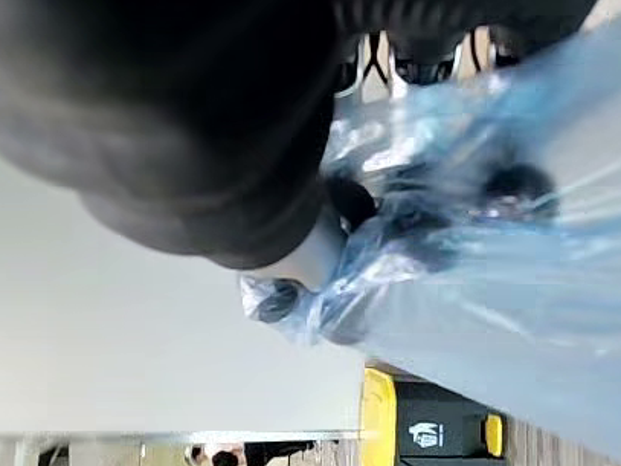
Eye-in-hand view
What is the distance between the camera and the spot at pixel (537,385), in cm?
About 8.7 cm

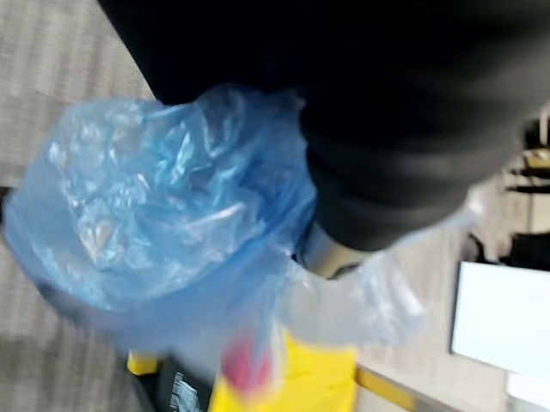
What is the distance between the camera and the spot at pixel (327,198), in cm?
About 6.9 cm

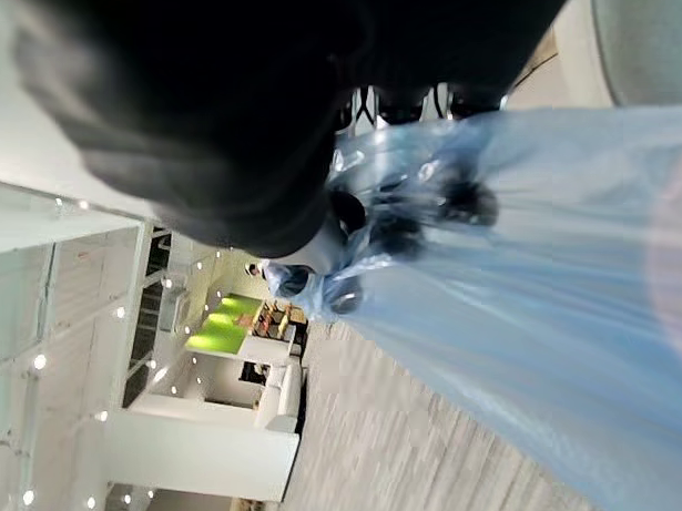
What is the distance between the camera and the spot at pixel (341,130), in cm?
About 10.0 cm

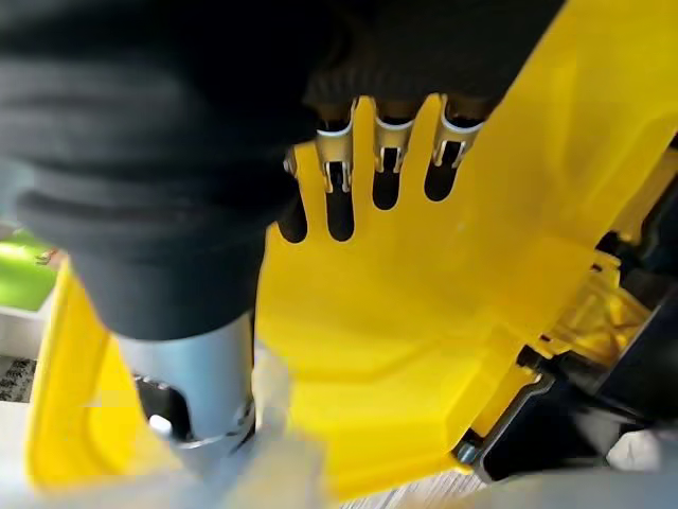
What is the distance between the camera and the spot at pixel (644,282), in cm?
About 21.9 cm

